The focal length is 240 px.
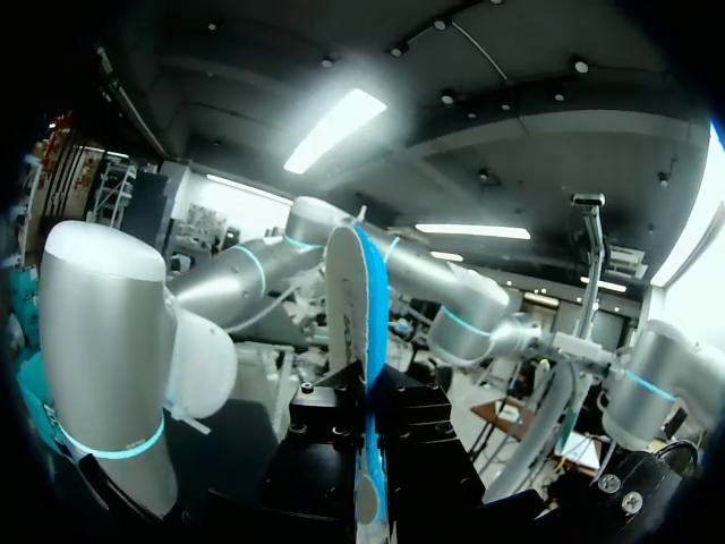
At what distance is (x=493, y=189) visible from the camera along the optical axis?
3003mm

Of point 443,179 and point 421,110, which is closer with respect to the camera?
point 421,110

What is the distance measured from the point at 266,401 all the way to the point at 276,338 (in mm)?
737

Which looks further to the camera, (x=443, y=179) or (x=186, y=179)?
(x=186, y=179)

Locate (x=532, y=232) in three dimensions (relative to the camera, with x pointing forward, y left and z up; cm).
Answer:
(362.3, -301.4, 84.5)

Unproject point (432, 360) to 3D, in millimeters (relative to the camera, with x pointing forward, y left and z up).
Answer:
(2120, -591, -777)

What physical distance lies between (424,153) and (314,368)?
275.8 cm

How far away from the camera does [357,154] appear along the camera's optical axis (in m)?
3.304

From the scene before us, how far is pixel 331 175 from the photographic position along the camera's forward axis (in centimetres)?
406.5

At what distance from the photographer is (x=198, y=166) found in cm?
356.7

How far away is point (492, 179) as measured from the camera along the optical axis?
2.781 meters

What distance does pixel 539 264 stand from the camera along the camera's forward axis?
4347 mm

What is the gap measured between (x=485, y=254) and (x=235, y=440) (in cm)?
551.8

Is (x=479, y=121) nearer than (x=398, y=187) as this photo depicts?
Yes

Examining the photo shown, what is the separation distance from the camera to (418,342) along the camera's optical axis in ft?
7.524

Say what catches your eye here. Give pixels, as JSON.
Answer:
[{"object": "insole", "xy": [360, 341]}]

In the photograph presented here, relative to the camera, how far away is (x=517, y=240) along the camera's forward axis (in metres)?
4.226

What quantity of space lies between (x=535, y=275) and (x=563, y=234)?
1.620 metres
